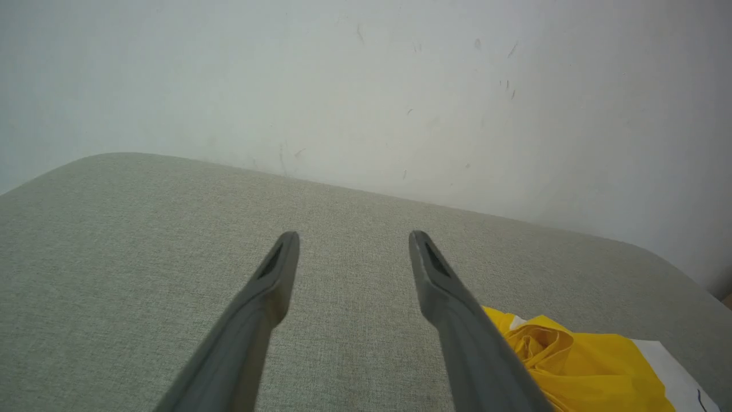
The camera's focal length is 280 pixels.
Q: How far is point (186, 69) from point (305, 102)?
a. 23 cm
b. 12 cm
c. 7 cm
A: a
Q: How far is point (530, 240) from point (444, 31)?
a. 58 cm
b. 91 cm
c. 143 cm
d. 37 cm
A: d
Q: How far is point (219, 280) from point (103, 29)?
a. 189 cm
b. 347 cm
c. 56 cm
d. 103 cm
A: c
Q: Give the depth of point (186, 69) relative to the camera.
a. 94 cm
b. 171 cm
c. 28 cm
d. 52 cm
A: d
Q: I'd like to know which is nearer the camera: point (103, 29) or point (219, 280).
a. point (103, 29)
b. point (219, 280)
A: b
